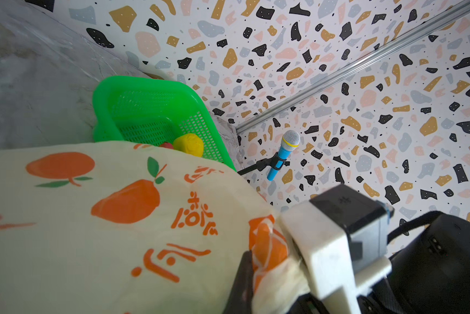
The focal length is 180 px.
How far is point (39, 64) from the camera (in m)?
0.289
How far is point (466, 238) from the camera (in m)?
0.125
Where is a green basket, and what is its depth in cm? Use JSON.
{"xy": [147, 111], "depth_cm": 41.1}
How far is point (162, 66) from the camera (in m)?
0.496
